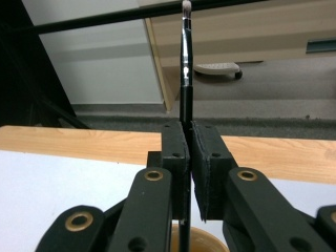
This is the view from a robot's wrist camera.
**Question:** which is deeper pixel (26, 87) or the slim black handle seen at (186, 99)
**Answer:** That would be pixel (26, 87).

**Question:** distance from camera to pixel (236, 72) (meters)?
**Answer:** Estimated at 1.726 meters.

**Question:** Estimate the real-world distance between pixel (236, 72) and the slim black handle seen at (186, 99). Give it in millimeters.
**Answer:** About 1738 millimeters.

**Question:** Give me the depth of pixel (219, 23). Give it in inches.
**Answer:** About 46.2 inches.

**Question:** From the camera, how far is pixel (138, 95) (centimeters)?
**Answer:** I'd estimate 156.3 centimeters.

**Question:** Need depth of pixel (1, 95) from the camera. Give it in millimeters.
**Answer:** The camera is 1290 millimeters from pixel (1, 95).

